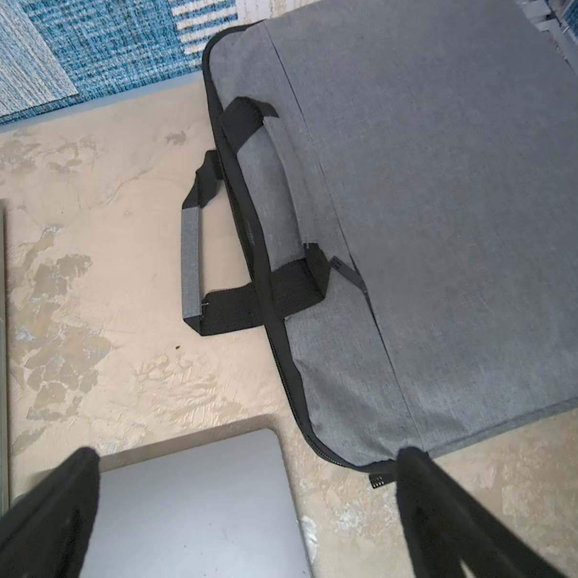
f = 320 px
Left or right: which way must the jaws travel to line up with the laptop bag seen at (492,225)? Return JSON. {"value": "right"}
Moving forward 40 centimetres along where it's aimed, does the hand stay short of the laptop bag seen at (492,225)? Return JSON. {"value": false}
